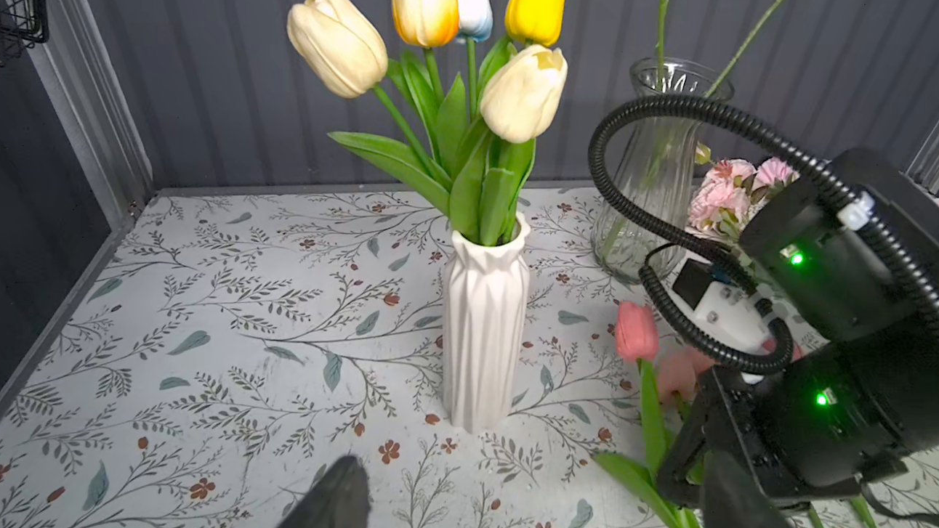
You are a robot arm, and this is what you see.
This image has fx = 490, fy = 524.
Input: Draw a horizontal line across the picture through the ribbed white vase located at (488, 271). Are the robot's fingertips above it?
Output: no
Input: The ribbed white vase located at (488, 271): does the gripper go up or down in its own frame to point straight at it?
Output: down
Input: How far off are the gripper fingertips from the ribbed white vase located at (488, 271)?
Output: roughly 21.6 cm
